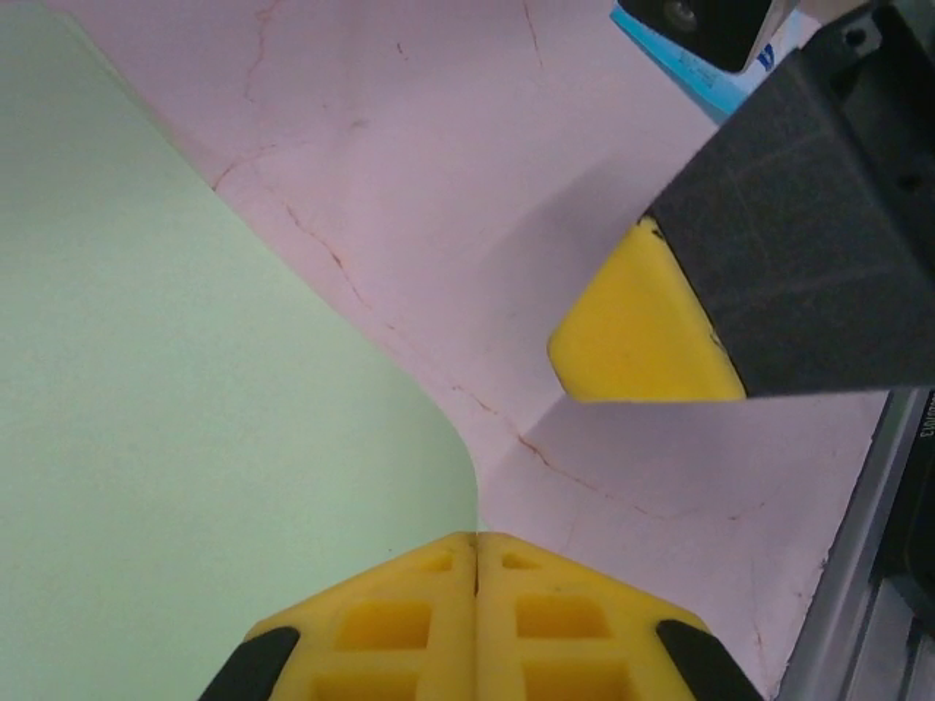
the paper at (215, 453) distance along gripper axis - 36 mm
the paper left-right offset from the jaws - Left 58 mm
